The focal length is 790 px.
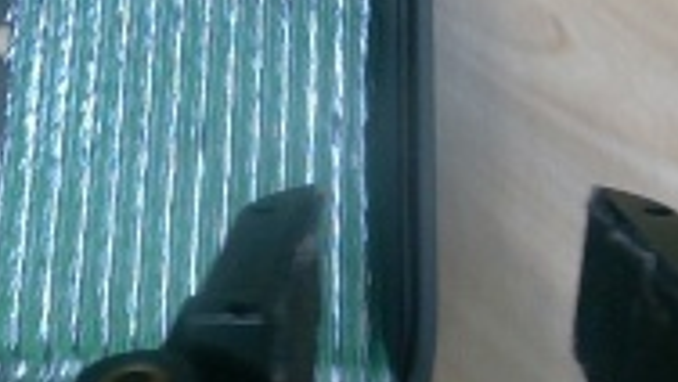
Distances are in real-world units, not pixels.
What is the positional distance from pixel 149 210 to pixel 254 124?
27 mm

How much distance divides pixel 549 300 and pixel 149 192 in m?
0.097

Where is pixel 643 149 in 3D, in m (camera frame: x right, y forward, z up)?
(0.078, 0.196, 0.010)

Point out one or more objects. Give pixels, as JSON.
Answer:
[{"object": "tray wall", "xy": [416, 149]}]

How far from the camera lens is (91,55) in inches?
6.51

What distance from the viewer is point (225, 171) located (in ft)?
0.524

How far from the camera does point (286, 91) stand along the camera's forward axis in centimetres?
16.3

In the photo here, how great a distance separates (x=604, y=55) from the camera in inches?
7.91

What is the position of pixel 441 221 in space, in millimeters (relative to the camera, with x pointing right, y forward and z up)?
(25, 191, -8)

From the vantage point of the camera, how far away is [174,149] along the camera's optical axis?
16.2cm

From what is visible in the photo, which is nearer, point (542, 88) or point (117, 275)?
point (117, 275)

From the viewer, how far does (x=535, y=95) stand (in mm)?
198

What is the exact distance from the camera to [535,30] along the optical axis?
0.202m

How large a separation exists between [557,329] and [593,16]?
8.2 cm

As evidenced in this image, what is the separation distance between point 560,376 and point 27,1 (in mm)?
146

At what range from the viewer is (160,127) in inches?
6.40
